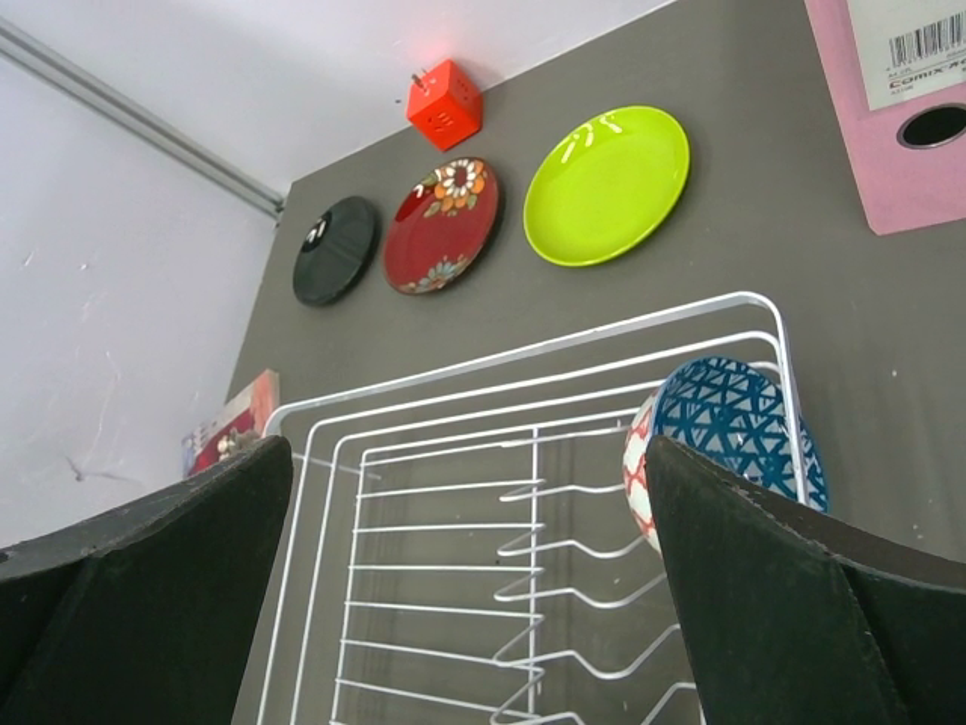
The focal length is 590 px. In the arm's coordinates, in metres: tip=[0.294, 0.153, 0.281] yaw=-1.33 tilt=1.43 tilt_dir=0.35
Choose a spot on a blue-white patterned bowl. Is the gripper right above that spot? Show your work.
Blue-white patterned bowl: at (725, 437)
Where the gripper would land: (760, 587)
Error right in the picture ≈ 0.014 m, ignoring height (the point only appears left of the landing spot because of the viewpoint)
Error up in the picture ≈ 0.067 m
Picture right, in the arm's axes = (cos(yaw), sin(yaw)) = (cos(-1.33), sin(-1.33)) = (0.238, -0.971)
Picture up, in the arm's axes = (-sin(yaw), cos(yaw)) = (0.971, 0.238)
Move = error right * picture right + error up * picture up = 0.014 * (0.238, -0.971) + 0.067 * (0.971, 0.238) = (0.068, 0.002) m
New position = tip + move = (0.294, 0.153) + (0.068, 0.002) = (0.362, 0.155) m
Length of the move = sqrt(0.068^2 + 0.002^2) = 0.068 m
Lined up (within 0.02 m)? 0.068 >= 0.02, so no
